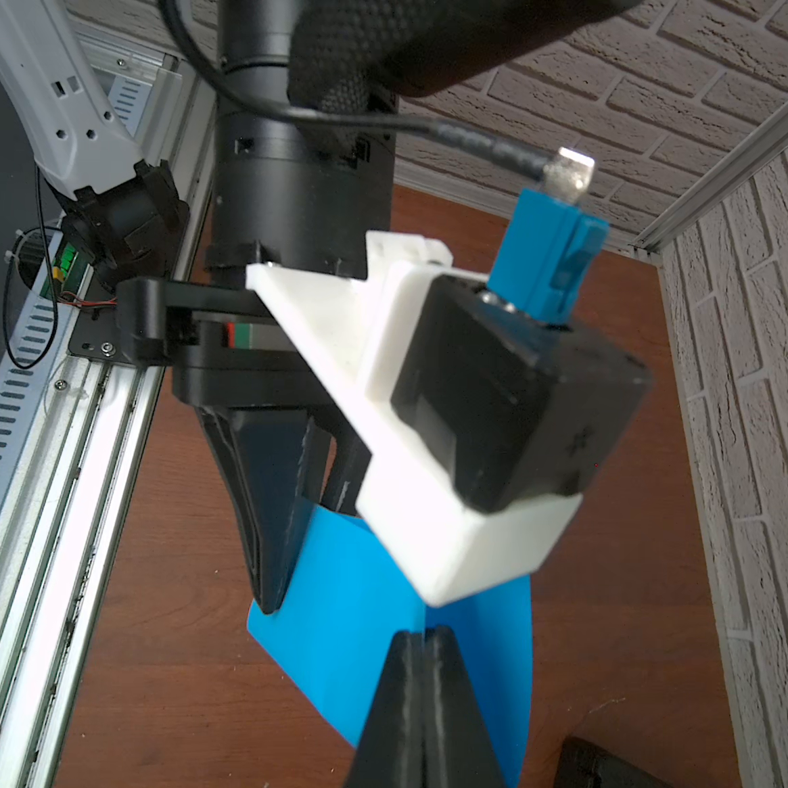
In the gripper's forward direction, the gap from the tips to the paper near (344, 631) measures 32 millimetres.
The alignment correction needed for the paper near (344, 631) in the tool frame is 25 millimetres left and 33 millimetres down.
